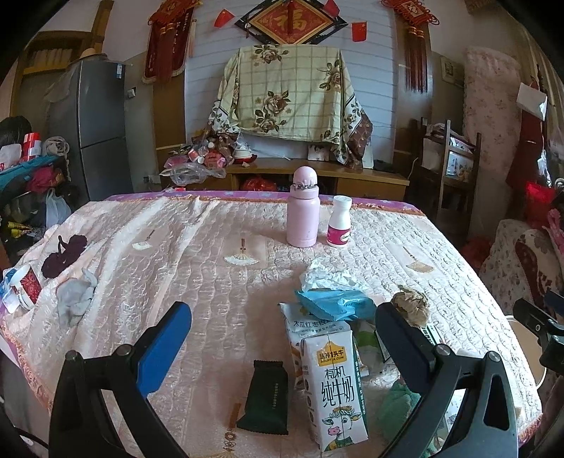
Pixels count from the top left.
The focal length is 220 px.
(1) Is the pink bottle at pixel [302, 208] more than 15 cm in width? (yes/no)
Solution: No.
(2) From the camera, how far is the milk carton at pixel [335, 388] in cm? Roughly is fine. Leave out the unit.
Solution: 15
(3) From where this photo was taken, how far away is the pink bottle at pixel [302, 208] in cm? Roughly is fine. Leave out the unit.
Solution: 42
(4) Depth check: which is nearer the camera, the dark green wrapper at pixel [266, 397] or the white pill bottle at pixel [339, 221]?
Solution: dark green wrapper
(5) Of the blue wrapper at pixel [335, 303] and the pink quilted table at pixel [197, 267], which one is farther from the camera?
Solution: pink quilted table
